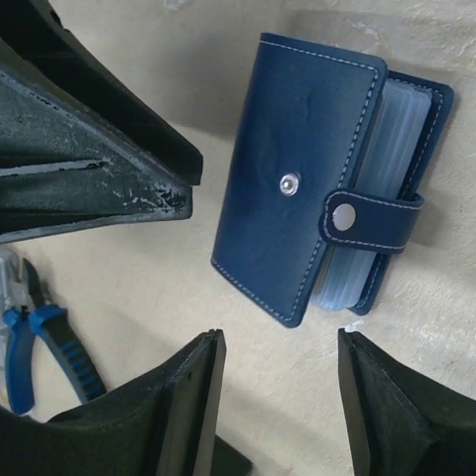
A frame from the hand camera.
What's the left-right separation from the fingertips to the wallet at x=344, y=119?
=> 23 mm to the right
Say whether the navy strap at x=379, y=232 is left of the gripper.
=> No
How far does the hand have to reach forward to get level with the navy strap at x=379, y=232?
=> Approximately 35 mm
